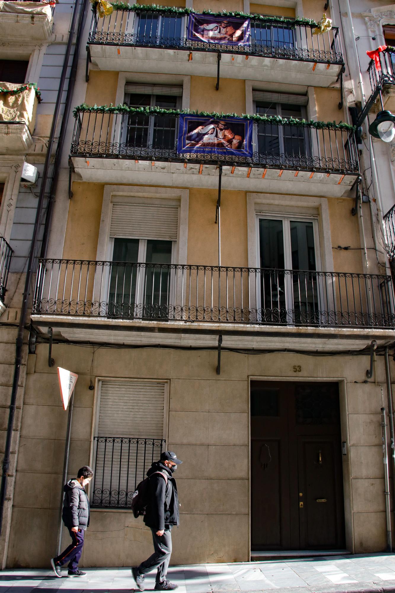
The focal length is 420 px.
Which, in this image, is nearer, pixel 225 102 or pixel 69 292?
pixel 69 292

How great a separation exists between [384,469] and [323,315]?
282 cm

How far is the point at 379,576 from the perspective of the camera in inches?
223

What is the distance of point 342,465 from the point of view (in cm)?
748

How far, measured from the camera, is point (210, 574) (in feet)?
20.1

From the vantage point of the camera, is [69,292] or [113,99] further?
[113,99]

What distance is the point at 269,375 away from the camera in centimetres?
759

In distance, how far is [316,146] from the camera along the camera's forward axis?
9.09 metres

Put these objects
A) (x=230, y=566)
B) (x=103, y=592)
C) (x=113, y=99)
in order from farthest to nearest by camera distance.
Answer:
(x=113, y=99)
(x=230, y=566)
(x=103, y=592)

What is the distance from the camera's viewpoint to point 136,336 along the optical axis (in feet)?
23.8

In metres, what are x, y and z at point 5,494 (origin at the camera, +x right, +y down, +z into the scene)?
(-3.03, 3.12, 6.64)

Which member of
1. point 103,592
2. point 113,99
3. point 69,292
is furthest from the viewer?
point 113,99

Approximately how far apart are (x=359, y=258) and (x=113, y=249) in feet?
16.1

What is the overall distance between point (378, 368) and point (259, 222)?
11.9 ft

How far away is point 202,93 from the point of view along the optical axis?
30.8 ft

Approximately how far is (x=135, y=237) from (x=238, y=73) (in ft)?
14.8

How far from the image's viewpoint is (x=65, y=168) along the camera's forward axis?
856 cm

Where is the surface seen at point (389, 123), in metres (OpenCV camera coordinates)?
(2.85, -2.57, 6.27)

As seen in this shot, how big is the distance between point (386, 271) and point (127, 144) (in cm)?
585

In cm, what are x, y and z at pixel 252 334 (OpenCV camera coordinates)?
(92, 63, 704)

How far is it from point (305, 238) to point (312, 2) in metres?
6.26

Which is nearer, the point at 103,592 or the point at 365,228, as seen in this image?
the point at 103,592

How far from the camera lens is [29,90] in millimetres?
8633
